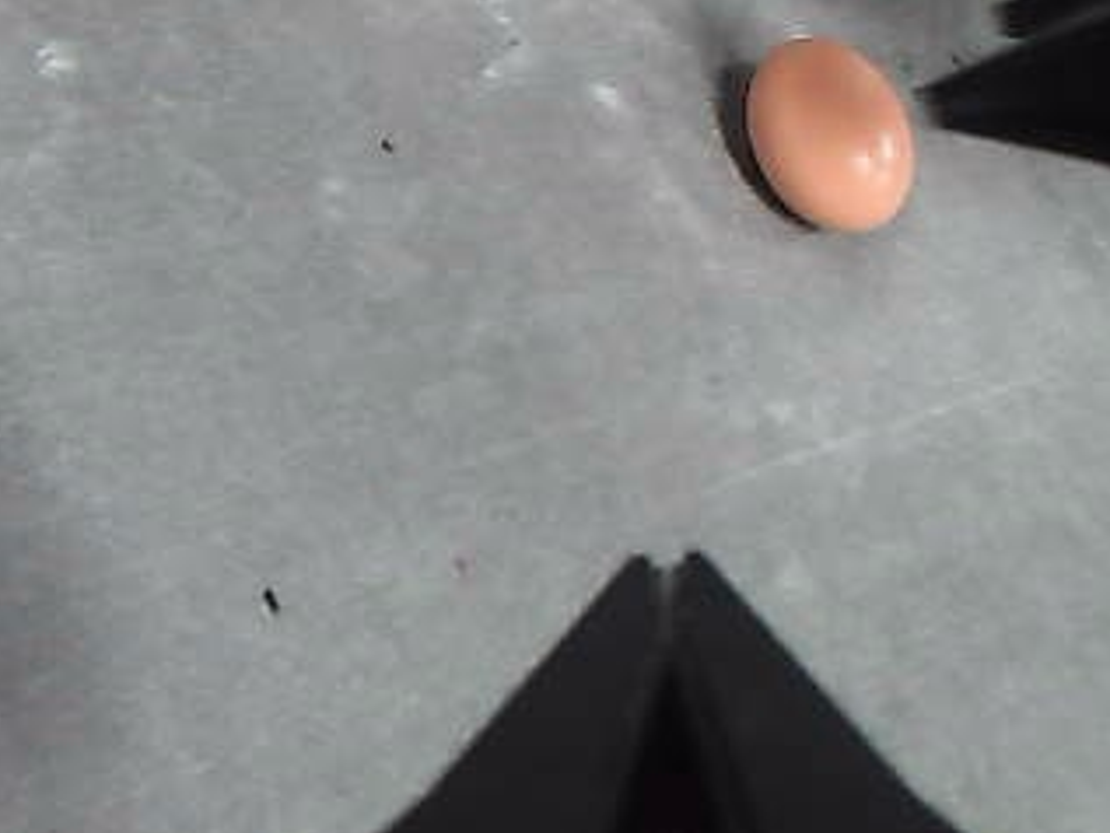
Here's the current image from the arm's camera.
### If the gripper fingers can only open to 10 cm, is the egg narrow enough to fit between them?
A: Yes B: No
A

### Would the egg need to be nudged right or left to be horizontally centred in the image?
A: left B: right
A

